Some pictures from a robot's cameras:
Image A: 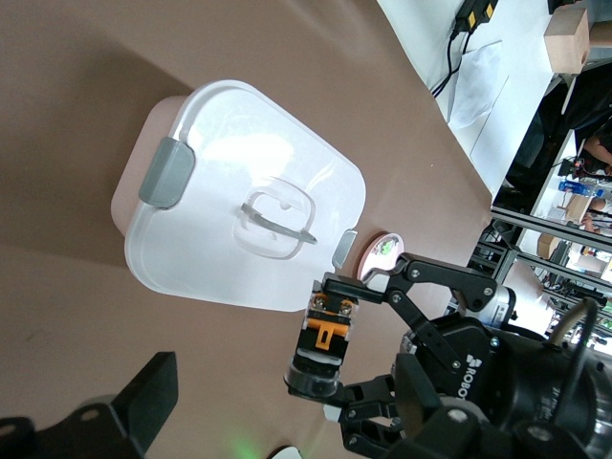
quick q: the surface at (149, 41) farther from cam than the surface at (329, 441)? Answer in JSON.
{"result": false}
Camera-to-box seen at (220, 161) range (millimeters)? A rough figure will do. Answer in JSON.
{"result_mm": 381}
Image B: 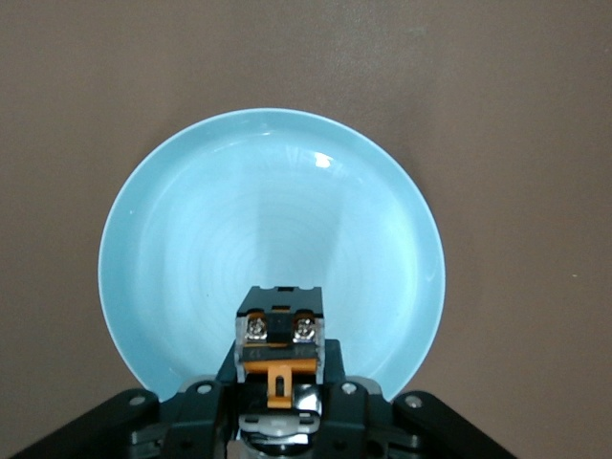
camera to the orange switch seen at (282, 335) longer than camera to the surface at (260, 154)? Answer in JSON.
{"result": false}
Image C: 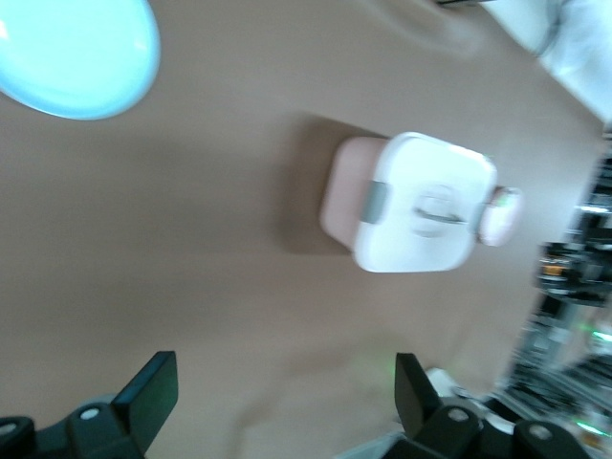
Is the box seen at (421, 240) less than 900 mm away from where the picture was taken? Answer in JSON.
{"result": true}
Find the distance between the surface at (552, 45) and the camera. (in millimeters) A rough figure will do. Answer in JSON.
{"result_mm": 986}
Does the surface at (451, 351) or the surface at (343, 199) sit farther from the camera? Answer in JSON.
{"result": "surface at (451, 351)"}
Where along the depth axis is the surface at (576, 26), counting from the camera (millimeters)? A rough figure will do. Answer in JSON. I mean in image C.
{"result_mm": 1024}
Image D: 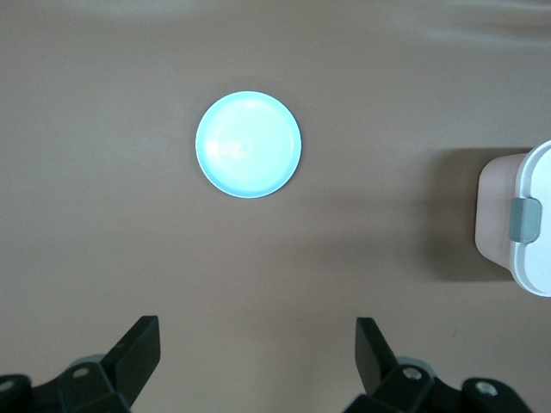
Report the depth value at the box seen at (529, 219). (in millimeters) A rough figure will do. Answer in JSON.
{"result_mm": 477}
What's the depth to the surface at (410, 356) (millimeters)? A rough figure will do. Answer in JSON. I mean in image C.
{"result_mm": 147}
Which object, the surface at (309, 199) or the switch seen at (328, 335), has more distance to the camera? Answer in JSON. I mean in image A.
{"result": "surface at (309, 199)"}
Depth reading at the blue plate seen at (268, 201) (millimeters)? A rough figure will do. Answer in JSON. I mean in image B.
{"result_mm": 206}
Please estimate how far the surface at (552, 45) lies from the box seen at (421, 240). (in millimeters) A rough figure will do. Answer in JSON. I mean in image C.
{"result_mm": 754}
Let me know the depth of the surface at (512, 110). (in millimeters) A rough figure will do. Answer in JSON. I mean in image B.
{"result_mm": 201}
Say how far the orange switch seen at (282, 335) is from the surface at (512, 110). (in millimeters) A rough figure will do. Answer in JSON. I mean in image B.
{"result_mm": 175}
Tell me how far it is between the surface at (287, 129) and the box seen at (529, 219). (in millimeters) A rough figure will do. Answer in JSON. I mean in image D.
{"result_mm": 395}
